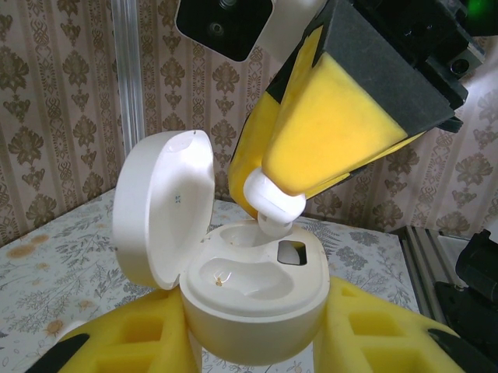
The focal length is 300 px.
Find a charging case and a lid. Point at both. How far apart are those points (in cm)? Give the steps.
Charging case: pixel (254, 287), depth ≈ 7.7 cm
Lid: pixel (165, 188), depth ≈ 8.1 cm
Difference across the image ≈ 3.5 cm
Depth difference = 8.1 - 7.7 = 0.4 cm
Straight-line distance = √(difference across the image² + depth difference²) = √(3.5² + 0.4²) = 3.5 cm
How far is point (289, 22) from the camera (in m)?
0.146
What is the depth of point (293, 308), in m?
0.066
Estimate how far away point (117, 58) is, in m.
0.741
